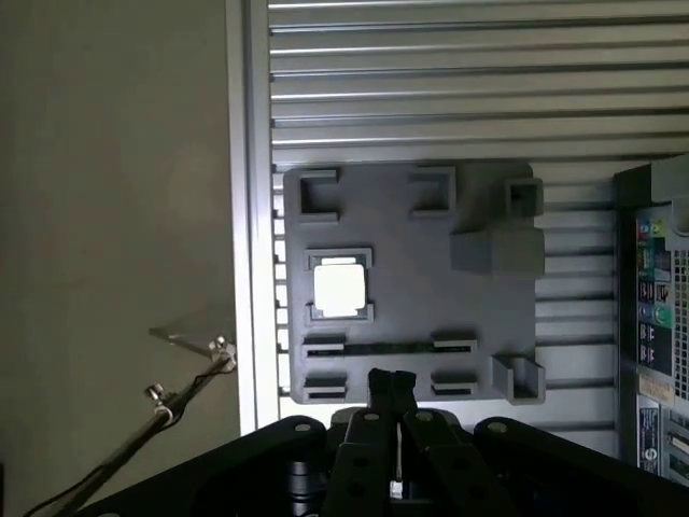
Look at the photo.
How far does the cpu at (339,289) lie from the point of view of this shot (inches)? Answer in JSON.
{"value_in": 13.7}

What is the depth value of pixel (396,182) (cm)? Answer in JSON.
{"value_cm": 35.9}

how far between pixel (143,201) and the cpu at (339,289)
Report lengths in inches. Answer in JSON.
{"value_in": 41.8}

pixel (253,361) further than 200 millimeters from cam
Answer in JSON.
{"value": true}

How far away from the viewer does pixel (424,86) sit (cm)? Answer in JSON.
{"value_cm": 36.4}

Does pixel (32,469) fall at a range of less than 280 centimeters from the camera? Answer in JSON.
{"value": true}

